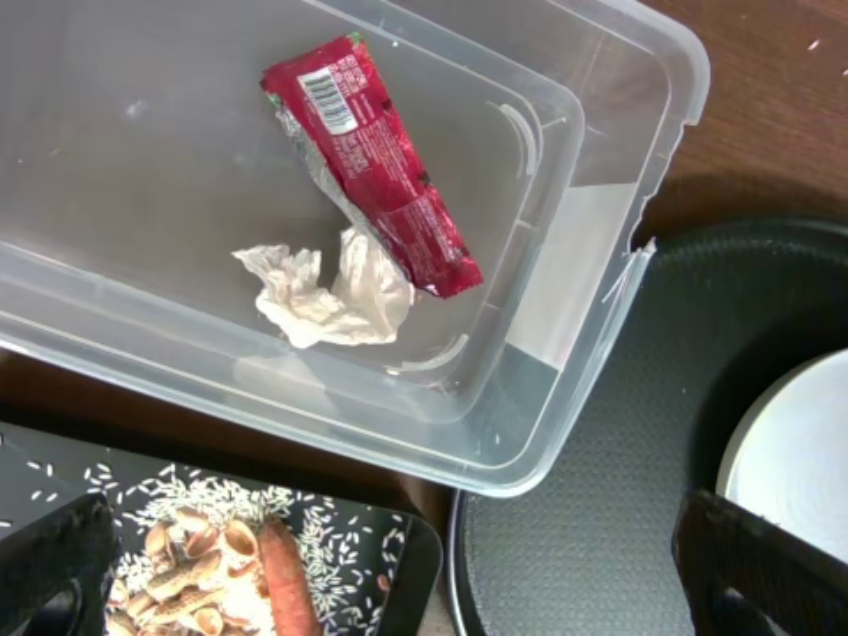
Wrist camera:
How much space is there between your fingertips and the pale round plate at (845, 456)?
0.384 metres
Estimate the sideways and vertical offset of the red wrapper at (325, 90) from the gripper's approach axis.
0.035 metres left and 0.050 metres up
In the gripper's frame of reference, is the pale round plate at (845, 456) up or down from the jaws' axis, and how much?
0.160 metres down
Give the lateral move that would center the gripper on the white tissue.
0.023 metres left
